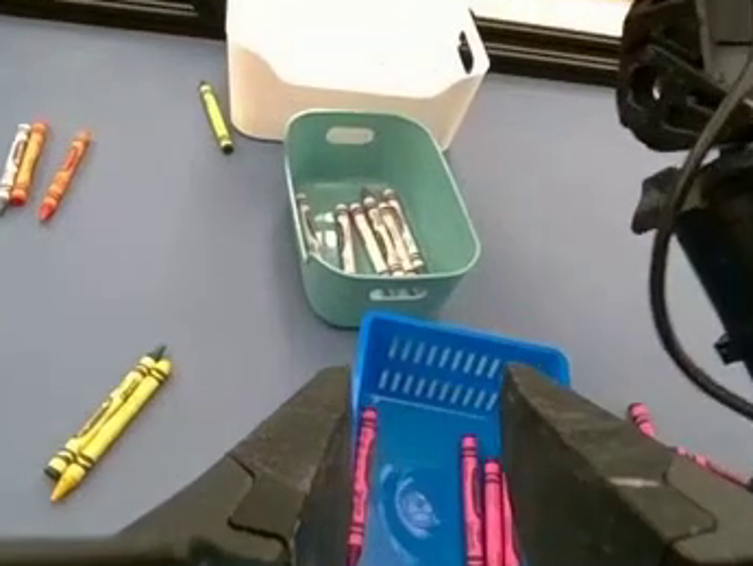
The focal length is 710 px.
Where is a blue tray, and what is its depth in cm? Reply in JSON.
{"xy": [429, 364], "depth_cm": 38.6}
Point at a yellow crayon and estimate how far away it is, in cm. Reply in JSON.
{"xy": [109, 429], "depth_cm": 35.5}
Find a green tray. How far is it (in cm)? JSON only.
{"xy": [351, 149], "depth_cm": 50.7}
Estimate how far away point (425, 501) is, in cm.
36.7
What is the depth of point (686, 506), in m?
0.06
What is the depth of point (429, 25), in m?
0.61
